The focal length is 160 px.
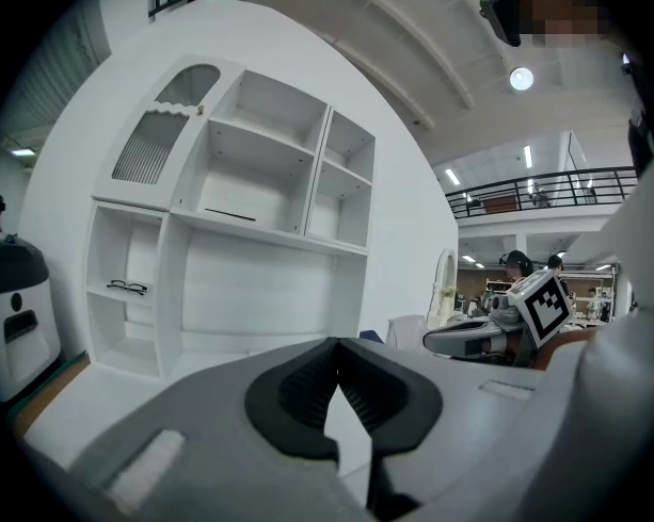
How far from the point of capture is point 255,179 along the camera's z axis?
65.6 centimetres

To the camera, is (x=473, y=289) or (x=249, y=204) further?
(x=473, y=289)

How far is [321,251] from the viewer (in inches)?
29.95

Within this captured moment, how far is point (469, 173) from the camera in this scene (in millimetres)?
3477

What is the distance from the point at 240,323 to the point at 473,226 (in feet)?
15.767

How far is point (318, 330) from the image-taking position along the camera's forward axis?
0.829m

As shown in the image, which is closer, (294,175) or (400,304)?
(294,175)

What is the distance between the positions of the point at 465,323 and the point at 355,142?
3.090 feet

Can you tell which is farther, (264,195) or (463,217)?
(463,217)

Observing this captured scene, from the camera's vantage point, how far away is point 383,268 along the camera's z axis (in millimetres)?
1068

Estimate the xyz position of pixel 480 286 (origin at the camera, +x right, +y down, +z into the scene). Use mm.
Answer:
(6585, 1093, 5233)

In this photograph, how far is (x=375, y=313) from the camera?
104.1 cm

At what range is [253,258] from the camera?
67.5 cm

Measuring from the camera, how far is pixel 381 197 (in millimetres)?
1049

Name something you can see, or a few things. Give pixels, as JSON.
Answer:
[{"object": "white hutch", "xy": [257, 222]}]

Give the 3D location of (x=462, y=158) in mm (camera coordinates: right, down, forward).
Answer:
(3782, -2926, 3206)

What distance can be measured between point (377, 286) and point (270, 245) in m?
0.718

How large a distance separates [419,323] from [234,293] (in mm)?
1418
